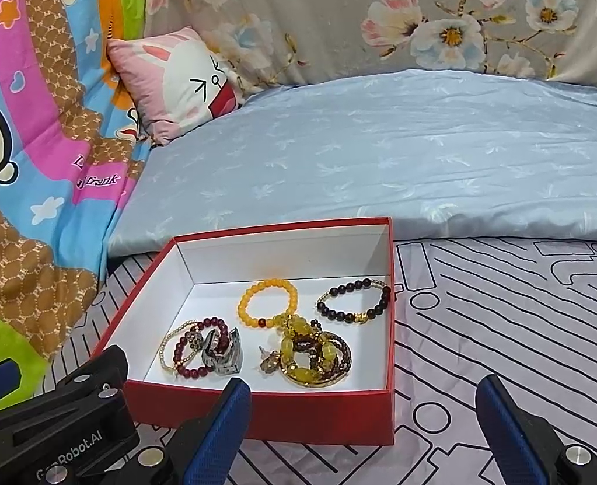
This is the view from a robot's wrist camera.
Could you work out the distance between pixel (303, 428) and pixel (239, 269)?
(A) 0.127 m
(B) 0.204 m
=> B
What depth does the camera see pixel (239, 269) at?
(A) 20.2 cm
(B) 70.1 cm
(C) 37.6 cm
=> C
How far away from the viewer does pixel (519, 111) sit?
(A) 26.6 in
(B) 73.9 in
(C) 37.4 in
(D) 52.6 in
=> A
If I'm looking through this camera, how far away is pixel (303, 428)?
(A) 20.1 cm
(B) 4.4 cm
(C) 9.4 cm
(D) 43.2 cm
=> A
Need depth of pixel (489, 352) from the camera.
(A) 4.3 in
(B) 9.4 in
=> B
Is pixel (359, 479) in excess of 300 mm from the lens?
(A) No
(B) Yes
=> A
